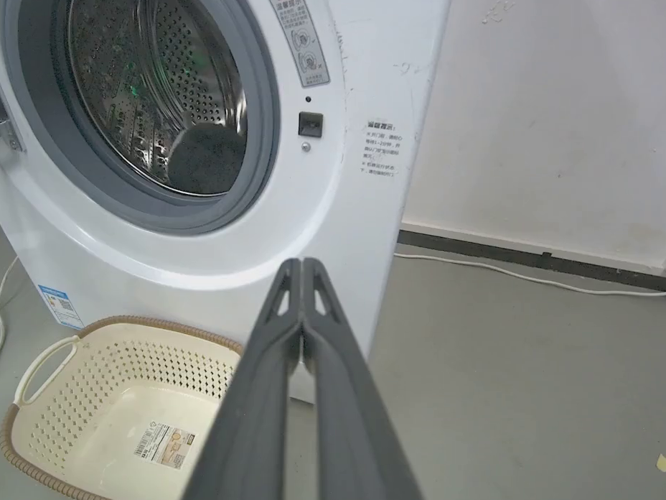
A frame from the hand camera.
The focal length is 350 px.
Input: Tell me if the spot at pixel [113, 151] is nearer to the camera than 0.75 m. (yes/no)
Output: Yes
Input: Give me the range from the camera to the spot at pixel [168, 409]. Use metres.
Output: 0.569 m
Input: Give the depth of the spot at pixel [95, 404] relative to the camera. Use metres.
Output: 0.536 m
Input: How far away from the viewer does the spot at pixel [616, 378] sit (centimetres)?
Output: 70.6 cm
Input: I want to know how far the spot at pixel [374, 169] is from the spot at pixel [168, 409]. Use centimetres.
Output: 53.1 cm
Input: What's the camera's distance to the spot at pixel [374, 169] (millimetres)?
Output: 316 mm
